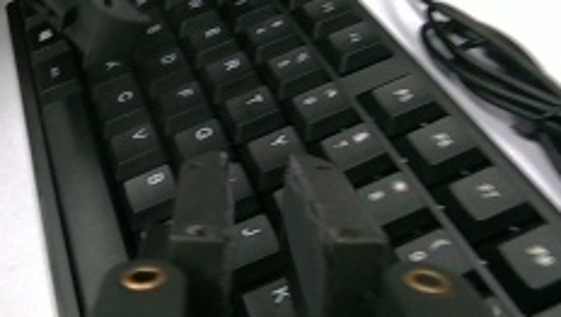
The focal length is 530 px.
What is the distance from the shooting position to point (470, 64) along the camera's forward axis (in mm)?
184

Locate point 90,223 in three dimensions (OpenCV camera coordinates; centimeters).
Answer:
(-5.5, 1.9, 14.7)

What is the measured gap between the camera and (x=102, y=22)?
0.459 ft

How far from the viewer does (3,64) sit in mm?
216

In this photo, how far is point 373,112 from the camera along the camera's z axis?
6.41 inches

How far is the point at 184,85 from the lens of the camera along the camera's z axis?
0.571 feet

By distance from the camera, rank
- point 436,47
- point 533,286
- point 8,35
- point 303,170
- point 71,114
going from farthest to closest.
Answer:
point 8,35 → point 436,47 → point 71,114 → point 533,286 → point 303,170

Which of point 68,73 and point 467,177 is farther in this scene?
point 68,73

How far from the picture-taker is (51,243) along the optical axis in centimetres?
14.8

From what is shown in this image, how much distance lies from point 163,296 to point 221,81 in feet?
0.38

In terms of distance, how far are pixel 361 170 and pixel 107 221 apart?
73 mm

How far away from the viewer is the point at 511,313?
12.6 cm

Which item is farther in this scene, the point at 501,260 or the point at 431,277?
the point at 501,260

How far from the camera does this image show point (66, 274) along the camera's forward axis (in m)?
0.14

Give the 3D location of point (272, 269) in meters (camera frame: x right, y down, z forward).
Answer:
(-0.003, 0.028, 0.134)

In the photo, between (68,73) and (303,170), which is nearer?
(303,170)

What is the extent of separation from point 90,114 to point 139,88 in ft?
0.06

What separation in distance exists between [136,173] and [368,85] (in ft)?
0.25

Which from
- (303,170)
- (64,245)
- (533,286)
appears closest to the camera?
(303,170)

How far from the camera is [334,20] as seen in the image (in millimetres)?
185

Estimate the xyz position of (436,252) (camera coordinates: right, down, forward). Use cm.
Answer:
(3.7, 2.3, 13.2)

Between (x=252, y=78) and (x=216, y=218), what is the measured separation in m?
0.10

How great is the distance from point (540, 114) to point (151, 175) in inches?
4.63
